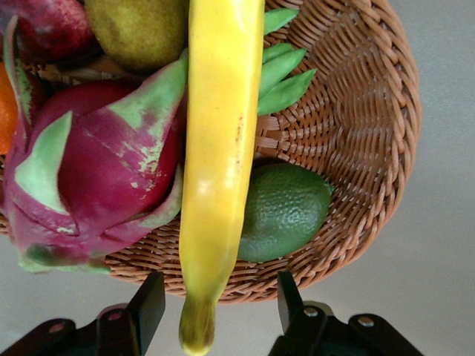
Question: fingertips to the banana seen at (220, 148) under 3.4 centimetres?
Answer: no

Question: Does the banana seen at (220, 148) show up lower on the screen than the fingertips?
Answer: no

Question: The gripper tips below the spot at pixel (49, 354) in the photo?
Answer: no

